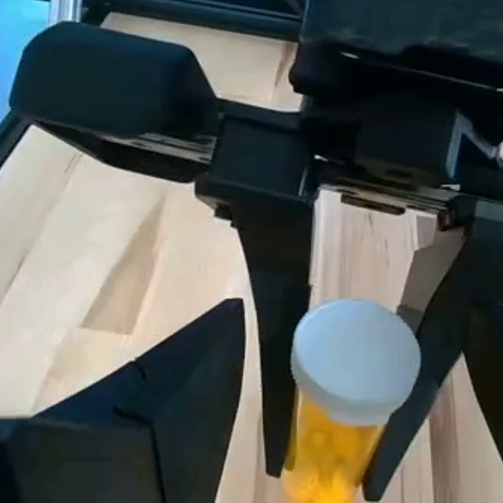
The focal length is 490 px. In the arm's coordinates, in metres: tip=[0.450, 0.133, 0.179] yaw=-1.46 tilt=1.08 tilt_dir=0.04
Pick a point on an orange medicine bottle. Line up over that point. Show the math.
Orange medicine bottle: pixel (356, 358)
Spot straight below the gripper: (361, 316)
Offset right in the image ≈ -0.001 m
Offset up in the image ≈ -0.011 m
Image right, in the arm's axes = (cos(yaw), sin(yaw)) = (cos(-1.46), sin(-1.46)) = (0.111, -0.994)
Image up, in the arm's axes = (-sin(yaw), cos(yaw)) = (0.994, 0.111)
Move = offset right × image right + offset up × image up = -0.001 × (0.111, -0.994) + (-0.011) × (0.994, 0.111) = (-0.011, 0.000) m
Goal = tip + move = (0.450, 0.133) + (-0.011, 0.000) = (0.439, 0.133) m
Length of the move = √((-0.011)² + 0.000²) = 0.011 m
Lined up before moving (within 0.02 m)? 0.011 < 0.02, so yes
